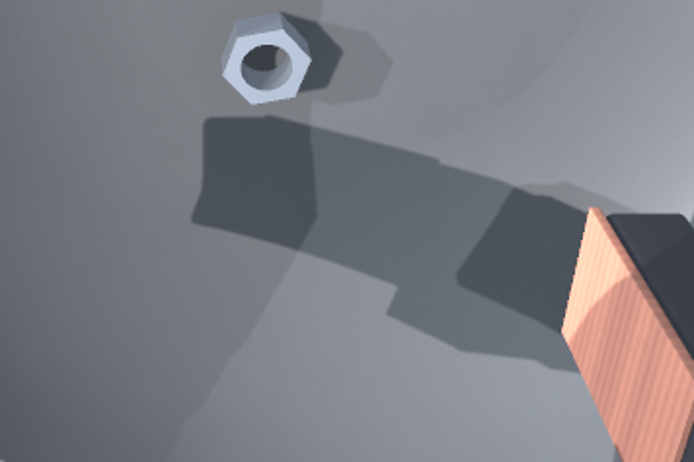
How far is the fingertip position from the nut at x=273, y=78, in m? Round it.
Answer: Around 0.04 metres, I'd say.
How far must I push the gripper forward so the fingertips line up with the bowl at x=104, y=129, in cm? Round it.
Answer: About 4 centimetres.
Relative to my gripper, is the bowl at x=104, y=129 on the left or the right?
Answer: Left for the bowl at x=104, y=129.
